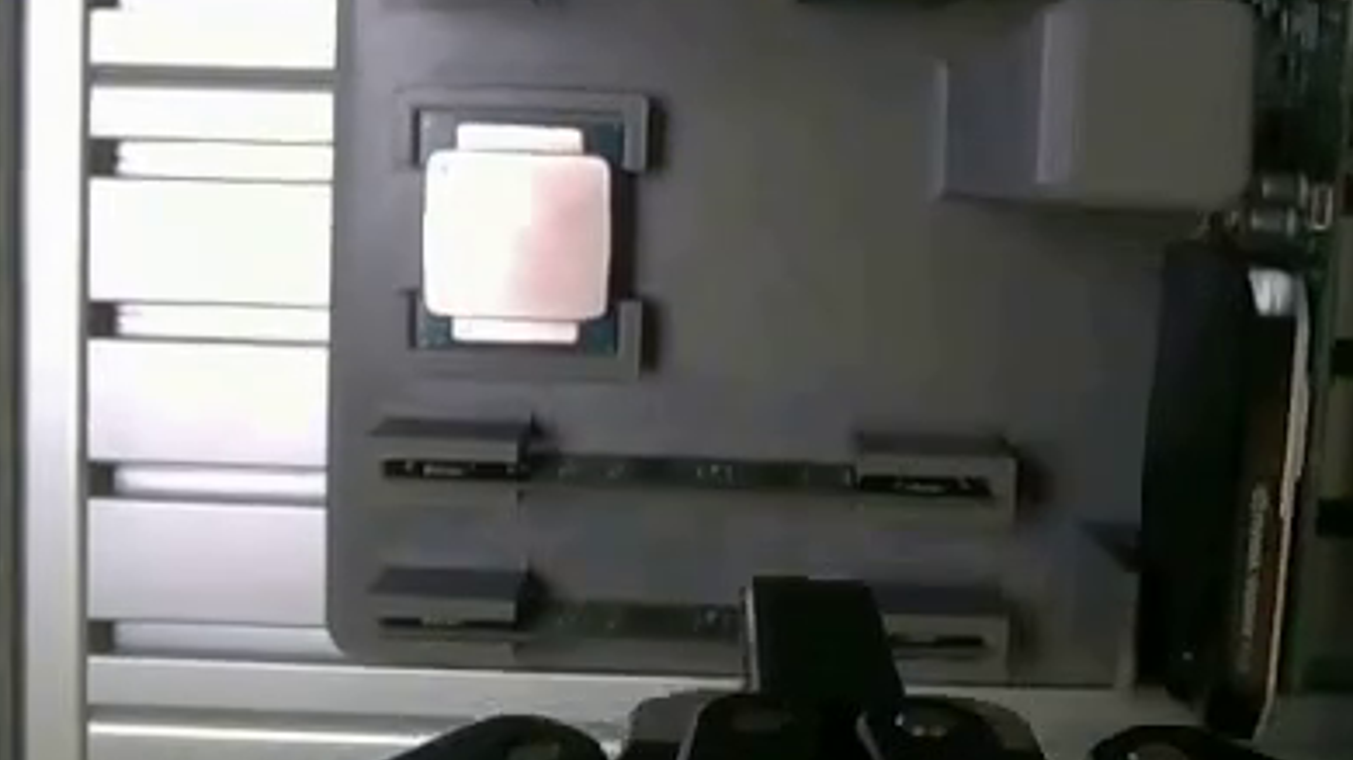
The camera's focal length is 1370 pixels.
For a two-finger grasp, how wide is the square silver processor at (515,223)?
4.1 centimeters.

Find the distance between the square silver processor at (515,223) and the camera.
30.8 centimeters.

